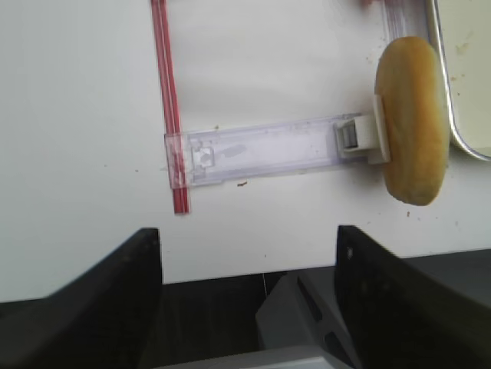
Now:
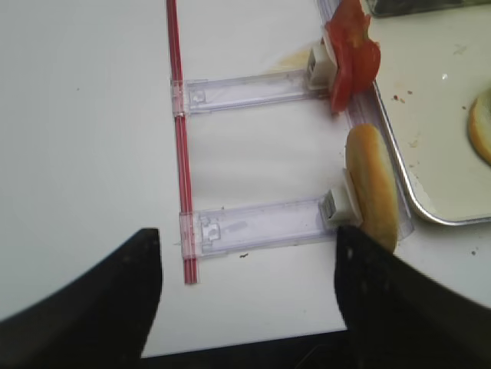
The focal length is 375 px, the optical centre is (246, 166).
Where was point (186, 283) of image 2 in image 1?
[176, 213]
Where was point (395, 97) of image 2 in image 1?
out of view
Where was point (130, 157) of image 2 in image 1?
[96, 56]
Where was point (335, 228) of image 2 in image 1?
[351, 158]
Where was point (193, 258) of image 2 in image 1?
[183, 187]
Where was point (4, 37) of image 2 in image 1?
out of view
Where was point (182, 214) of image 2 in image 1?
[167, 136]
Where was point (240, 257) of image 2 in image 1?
[238, 185]
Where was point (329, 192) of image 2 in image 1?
[351, 121]
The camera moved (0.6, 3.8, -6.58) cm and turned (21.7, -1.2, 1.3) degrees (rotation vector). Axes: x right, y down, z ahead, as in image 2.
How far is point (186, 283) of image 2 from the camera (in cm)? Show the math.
Match in image 1: (176, 213)
Lens distortion: small
Without the rotation = (176, 213) rotated by (-21.7, 1.2, -1.3) degrees = (178, 374)
Parallax in y = 374 - 283 = 91 px
Pixels from centre = 374 - 166 = 208 px
Depth = (focal length · move down - pixels from centre · move ahead) / parallax = (375 · 3.8 - 208 · (-6.58)) / 91 = (1425 - (-1368.64)) / 91 = 2793.64 / 91 = 30.7 cm
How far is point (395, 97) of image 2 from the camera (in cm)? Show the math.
Match in image 1: out of view, so can't triangulate
Depth by eye ≈ 36.5 cm
